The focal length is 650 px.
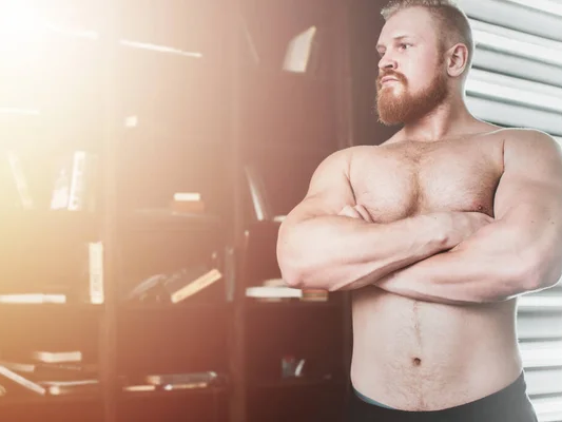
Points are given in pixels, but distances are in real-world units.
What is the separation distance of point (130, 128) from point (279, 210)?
2.58 ft

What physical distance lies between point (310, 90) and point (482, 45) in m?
0.85

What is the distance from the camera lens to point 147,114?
260 centimetres

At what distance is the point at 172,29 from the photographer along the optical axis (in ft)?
8.96

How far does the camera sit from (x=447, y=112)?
186cm

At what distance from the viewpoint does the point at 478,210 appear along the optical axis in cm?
165

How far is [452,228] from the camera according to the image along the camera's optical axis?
4.99 feet

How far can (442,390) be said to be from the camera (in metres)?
1.59

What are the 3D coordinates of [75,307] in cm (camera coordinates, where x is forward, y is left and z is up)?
(232, 73, -34)

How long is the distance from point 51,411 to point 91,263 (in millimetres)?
571

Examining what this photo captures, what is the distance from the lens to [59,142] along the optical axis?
2.43 meters

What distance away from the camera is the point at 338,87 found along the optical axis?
2910 mm

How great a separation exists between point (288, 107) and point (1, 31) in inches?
46.4

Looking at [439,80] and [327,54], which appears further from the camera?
[327,54]

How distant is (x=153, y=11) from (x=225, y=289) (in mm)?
1169

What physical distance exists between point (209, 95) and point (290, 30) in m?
0.59

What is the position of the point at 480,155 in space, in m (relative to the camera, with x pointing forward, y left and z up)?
(1.71, -0.52, 0.14)

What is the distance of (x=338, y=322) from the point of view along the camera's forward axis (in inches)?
113

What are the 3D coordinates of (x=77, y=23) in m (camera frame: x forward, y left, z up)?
(2.52, 0.78, 0.72)

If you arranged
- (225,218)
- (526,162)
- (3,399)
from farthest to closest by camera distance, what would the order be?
1. (225,218)
2. (3,399)
3. (526,162)

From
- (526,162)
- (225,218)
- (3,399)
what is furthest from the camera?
(225,218)

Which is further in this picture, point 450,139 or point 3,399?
point 3,399
